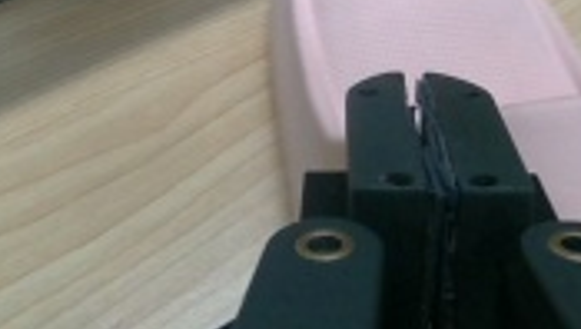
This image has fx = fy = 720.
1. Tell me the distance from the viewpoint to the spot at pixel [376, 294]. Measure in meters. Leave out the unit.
0.067
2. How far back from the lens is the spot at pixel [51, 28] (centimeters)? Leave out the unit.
24.4
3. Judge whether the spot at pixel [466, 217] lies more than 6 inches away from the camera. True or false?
false
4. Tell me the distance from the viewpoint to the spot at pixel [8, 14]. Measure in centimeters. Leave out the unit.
24.6
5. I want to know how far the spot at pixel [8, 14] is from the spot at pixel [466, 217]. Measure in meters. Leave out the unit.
0.209
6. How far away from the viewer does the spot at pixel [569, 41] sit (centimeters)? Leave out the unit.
20.8
